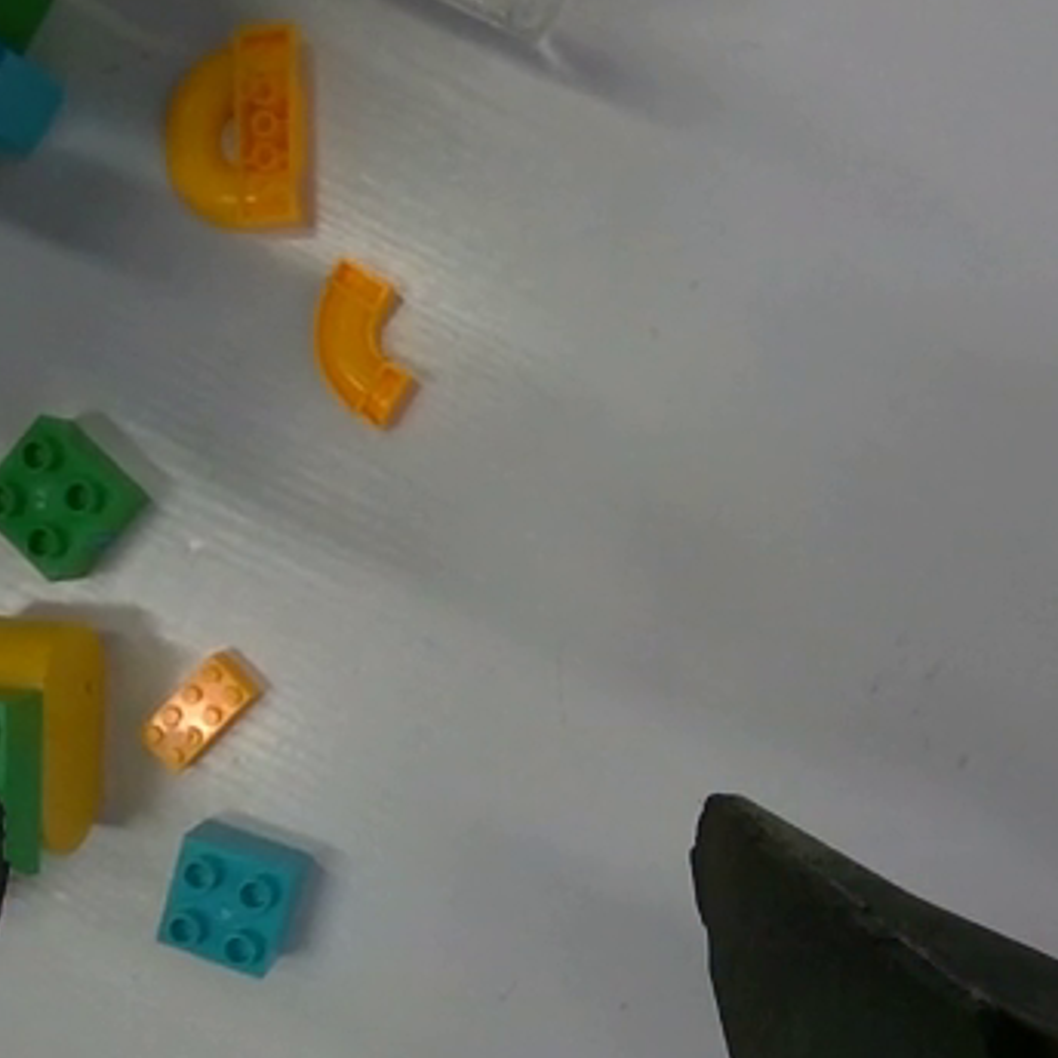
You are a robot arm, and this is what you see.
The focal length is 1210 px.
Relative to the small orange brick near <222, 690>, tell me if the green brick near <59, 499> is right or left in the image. left
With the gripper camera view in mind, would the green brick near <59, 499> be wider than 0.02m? yep
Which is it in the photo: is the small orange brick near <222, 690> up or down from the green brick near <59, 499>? down
